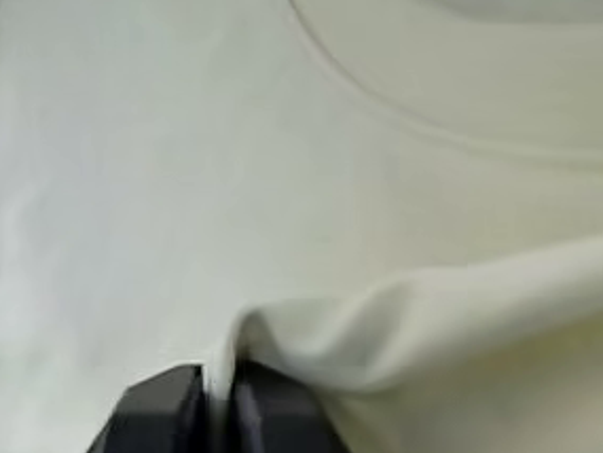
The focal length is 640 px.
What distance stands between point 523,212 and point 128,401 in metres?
0.060

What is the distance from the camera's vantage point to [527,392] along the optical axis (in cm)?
8.6

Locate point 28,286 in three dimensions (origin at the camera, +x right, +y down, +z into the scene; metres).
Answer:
(-0.080, 0.017, 0.179)

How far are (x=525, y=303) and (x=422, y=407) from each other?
2.0 cm

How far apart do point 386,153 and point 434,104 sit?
11mm

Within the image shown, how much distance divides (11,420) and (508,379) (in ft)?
0.493

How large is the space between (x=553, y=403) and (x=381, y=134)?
52mm

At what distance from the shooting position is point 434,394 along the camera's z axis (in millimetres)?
90

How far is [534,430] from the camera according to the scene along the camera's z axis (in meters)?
0.086

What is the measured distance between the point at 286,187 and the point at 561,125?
0.049m

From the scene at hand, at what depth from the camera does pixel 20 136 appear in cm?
19.3

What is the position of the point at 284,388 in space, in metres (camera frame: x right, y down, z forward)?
(-0.002, 0.020, 0.079)

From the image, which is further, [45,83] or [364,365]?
[45,83]

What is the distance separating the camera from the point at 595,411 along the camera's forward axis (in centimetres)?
8.4

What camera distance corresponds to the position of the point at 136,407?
0.073 m

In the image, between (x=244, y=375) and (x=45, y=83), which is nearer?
(x=244, y=375)

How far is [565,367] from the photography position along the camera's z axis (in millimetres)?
85

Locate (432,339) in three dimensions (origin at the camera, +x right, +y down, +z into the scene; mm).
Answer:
(17, 15, 87)

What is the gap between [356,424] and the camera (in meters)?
0.093

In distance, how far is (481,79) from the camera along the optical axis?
0.346 ft

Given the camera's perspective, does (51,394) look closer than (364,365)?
No
